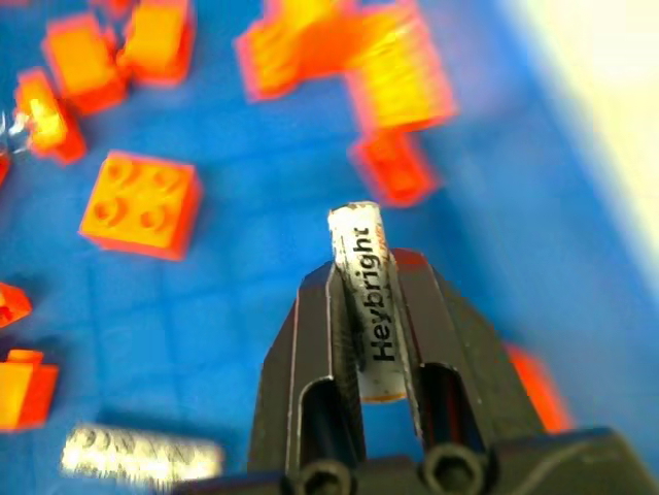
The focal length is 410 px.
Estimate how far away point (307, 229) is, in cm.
15.8
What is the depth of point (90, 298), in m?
0.146
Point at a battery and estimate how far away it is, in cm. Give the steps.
Location: (136, 458)
Edge pixels: (64, 447), (221, 471)
Size in the image = √((221 − 64)² + (471 − 447)²) = 159 px
Actual size ≈ 4.8 cm
Depth = focal length × actual size / size in the image = 410 × 4.8 / 159 = 12.4 cm
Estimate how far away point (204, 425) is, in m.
0.136
